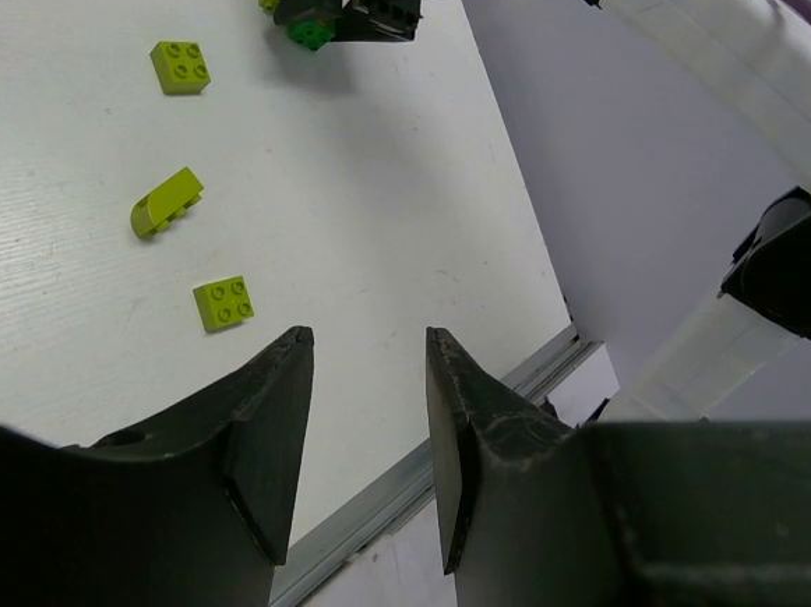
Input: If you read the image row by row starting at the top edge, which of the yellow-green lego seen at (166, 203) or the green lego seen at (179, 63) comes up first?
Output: the green lego
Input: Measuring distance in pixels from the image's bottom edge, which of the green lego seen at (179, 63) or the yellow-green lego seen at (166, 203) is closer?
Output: the yellow-green lego
